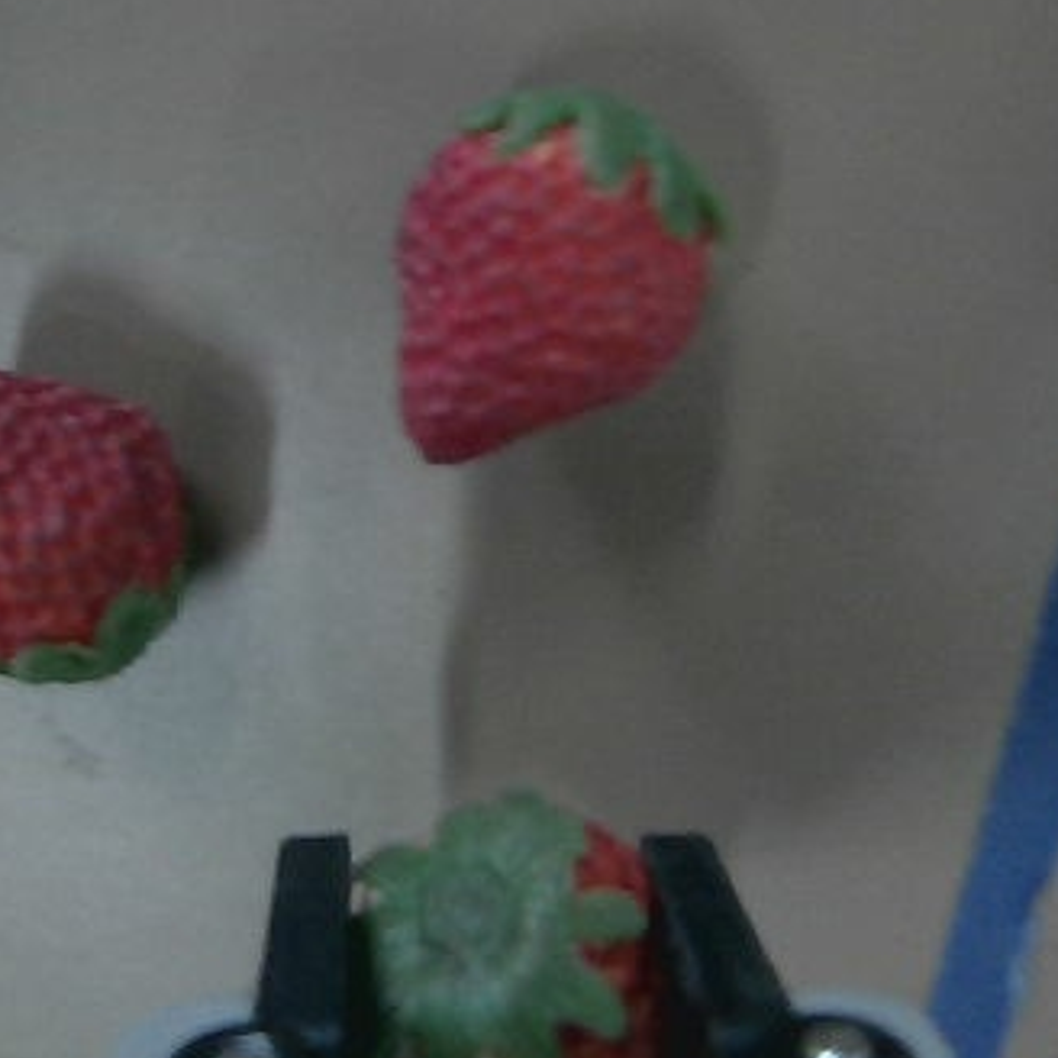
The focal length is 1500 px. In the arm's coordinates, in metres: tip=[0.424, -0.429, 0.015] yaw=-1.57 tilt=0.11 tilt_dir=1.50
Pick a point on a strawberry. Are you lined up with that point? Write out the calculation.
Strawberry: at (37, 498)
Where the gripper would land: (495, 931)
Error right in the picture ≈ -0.044 m
Error up in the picture ≈ 0.049 m
Picture right, in the arm's axes = (cos(yaw), sin(yaw)) = (cos(-1.57), sin(-1.57)) = (0.001, -1.000)
Picture up, in the arm's axes = (-sin(yaw), cos(yaw)) = (1.000, 0.001)
Move = error right × picture right + error up × picture up = -0.044 × (0.001, -1.000) + 0.049 × (1.000, 0.001) = (0.049, 0.044) m
New position = tip + move = (0.424, -0.429) + (0.049, 0.044) = (0.473, -0.385) m
Distance to move = √(0.049² + 0.044²) = 0.066 m
Lined up (within 0.02 m)? 0.066 ≥ 0.02, so no
